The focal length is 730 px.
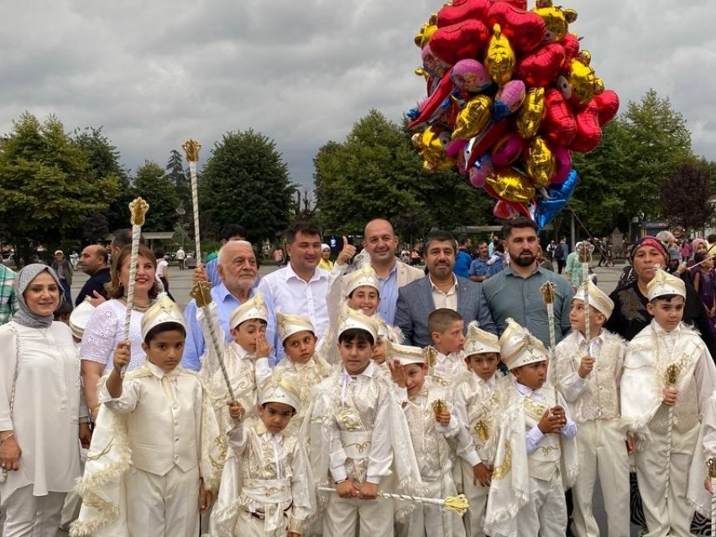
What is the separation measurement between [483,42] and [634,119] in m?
43.3

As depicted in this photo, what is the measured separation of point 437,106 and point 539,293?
329cm

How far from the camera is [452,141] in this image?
7.75m

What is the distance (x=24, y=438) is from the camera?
167 inches

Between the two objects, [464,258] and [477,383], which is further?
[464,258]

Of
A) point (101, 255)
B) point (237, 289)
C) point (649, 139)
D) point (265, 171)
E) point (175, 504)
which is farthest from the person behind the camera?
point (265, 171)

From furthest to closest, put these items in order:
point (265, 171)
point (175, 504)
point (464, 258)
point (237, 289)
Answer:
1. point (265, 171)
2. point (464, 258)
3. point (237, 289)
4. point (175, 504)

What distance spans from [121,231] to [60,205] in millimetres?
44181

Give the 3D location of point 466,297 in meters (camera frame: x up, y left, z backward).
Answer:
(-0.21, -0.78, -5.18)

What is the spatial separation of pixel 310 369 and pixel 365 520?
907mm

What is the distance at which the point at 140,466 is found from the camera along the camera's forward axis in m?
3.85

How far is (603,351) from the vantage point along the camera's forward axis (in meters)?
4.72

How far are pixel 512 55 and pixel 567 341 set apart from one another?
3.33 meters

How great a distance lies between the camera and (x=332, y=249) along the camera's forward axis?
25771mm

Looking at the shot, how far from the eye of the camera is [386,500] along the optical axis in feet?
13.5

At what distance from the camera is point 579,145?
7670mm

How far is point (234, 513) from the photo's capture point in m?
3.95

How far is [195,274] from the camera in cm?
390

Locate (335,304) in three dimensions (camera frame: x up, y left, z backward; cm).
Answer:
(-26, 16, -525)

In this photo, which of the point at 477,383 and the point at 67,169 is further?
the point at 67,169

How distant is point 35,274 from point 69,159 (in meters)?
48.9

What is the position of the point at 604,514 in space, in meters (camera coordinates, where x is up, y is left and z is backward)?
(-1.78, -1.79, -5.17)

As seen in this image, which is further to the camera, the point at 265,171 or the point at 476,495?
the point at 265,171
